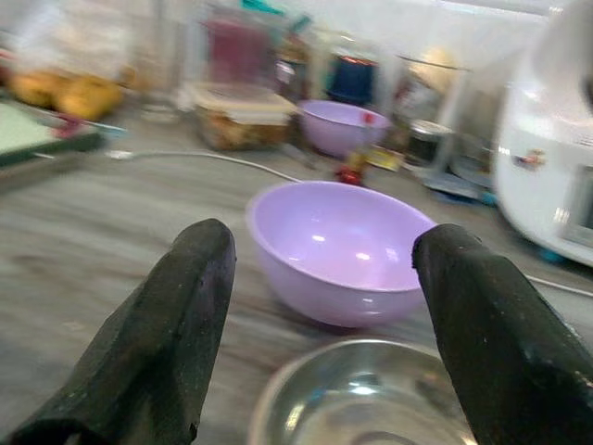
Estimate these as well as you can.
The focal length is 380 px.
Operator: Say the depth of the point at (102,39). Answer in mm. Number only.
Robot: 518
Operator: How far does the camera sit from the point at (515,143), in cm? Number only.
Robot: 39.9
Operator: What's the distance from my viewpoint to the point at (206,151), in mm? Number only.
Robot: 499
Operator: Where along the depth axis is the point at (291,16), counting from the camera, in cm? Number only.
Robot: 63.5
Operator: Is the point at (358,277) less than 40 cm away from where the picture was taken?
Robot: Yes.
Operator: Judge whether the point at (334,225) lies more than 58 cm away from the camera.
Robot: No.
